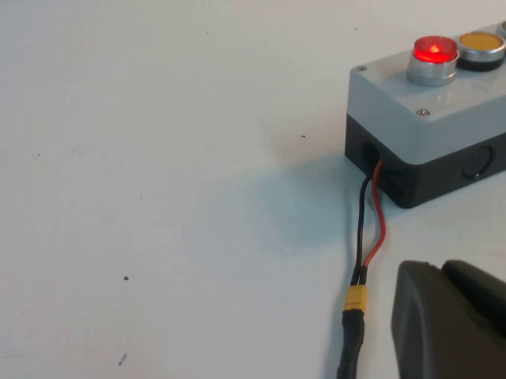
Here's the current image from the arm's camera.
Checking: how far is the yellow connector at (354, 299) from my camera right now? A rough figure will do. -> approximately 0.24 metres
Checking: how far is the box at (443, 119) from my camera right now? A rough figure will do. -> approximately 0.25 metres
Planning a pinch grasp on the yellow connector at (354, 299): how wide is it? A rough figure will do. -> approximately 0.01 metres
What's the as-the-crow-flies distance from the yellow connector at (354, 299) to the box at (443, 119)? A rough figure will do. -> approximately 0.10 metres
